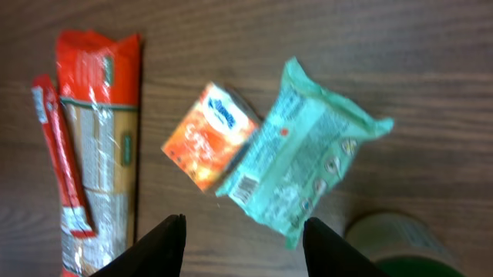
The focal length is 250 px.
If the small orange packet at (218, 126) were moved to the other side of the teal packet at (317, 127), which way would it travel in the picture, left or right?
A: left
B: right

B: right

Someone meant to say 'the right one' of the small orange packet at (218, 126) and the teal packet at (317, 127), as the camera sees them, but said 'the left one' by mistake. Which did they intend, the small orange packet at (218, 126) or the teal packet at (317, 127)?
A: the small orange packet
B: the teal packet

B: the teal packet

